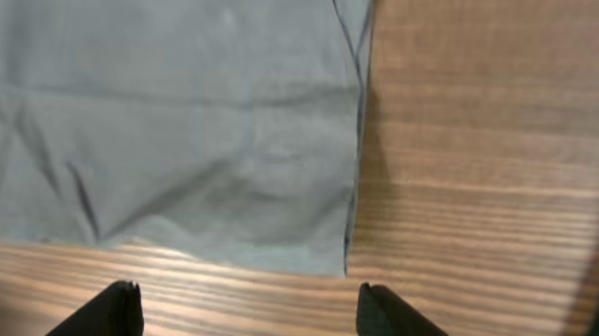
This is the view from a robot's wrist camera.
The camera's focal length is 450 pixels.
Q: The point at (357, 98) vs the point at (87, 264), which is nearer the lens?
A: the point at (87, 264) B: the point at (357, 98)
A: B: the point at (357, 98)
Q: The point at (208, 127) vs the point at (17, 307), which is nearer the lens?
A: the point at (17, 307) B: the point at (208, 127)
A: B: the point at (208, 127)
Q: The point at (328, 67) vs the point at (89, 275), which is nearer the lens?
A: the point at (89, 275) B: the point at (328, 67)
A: B: the point at (328, 67)
